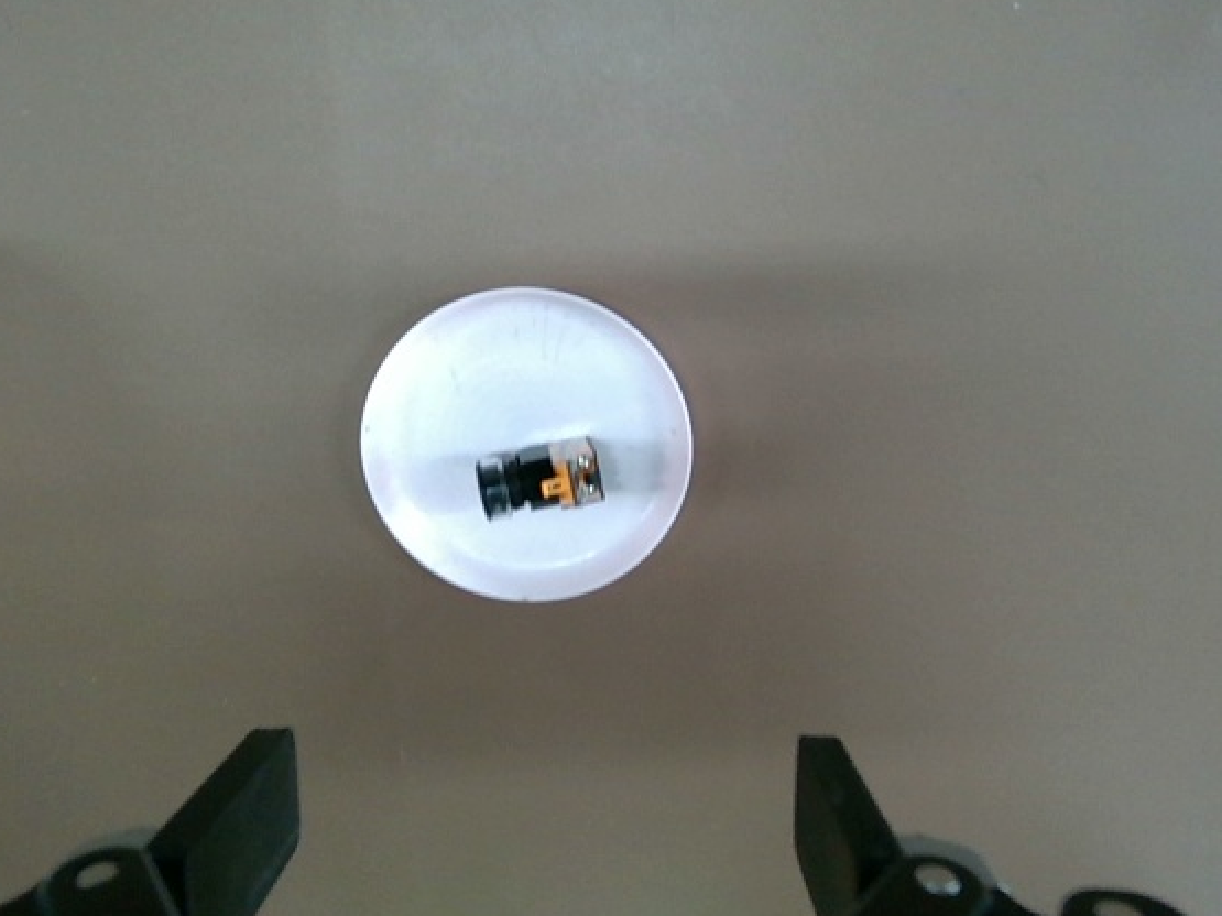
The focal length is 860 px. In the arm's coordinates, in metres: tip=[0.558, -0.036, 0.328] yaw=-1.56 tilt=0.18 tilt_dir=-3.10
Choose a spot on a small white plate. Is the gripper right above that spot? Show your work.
Small white plate: pixel (509, 366)
Going straight down, the gripper lands at: (581, 380)
Gap right in the image ≈ -0.041 m
Gap up in the image ≈ 0.008 m
Image right, in the arm's axes = (cos(yaw), sin(yaw)) = (cos(-1.56), sin(-1.56)) = (0.011, -1.000)
Image up, in the arm's axes = (-sin(yaw), cos(yaw)) = (1.000, 0.011)
Move = gap right × image right + gap up × image up = -0.041 × (0.011, -1.000) + 0.008 × (1.000, 0.011) = (0.008, 0.041) m
Goal = tip + move = (0.558, -0.036) + (0.008, 0.041) = (0.566, 0.005) m
Distance to move = √(0.008² + 0.041²) = 0.042 m
Lined up (within 0.02 m)? 0.042 ≥ 0.02, so no
